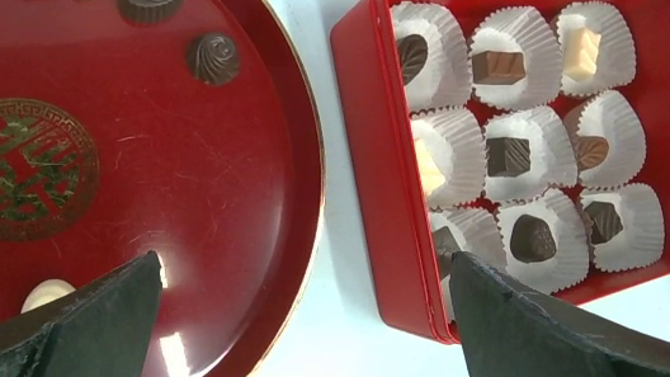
- If I poke the red plate at (122, 158) on its left side, will it slide toward the centre of the photo?
- Yes
- Say someone nudges the red box at (664, 97) straight toward the middle of the picture. Would it slide right or left?
- Left
- With pixel x increasing to the right, is the red plate at (122, 158)'s x-coordinate minus the image centre's x negative or positive?
- Negative
- To approach the red box at (664, 97), should a gripper at the image's centre head left or right in the picture?
- Right
